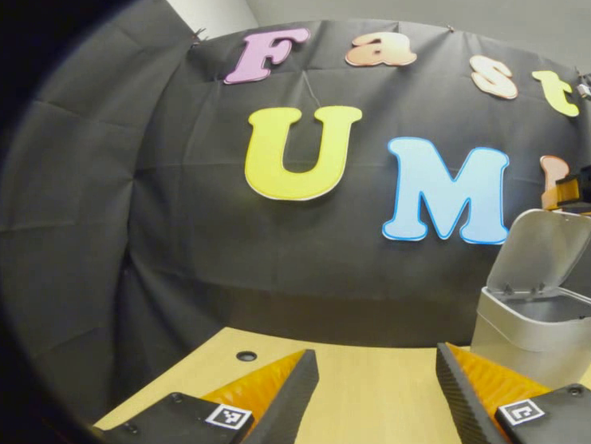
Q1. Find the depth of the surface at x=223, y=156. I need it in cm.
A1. 81.7

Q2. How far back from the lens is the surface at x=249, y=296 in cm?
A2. 77.9

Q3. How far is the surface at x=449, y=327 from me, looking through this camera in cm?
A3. 64.1

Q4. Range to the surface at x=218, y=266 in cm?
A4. 80.2

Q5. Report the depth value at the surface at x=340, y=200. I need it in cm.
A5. 73.5

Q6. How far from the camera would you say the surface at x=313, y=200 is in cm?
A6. 75.1

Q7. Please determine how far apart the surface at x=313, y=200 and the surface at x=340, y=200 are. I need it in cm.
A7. 8.2

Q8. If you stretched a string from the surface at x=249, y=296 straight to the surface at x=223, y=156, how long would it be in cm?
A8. 51.6

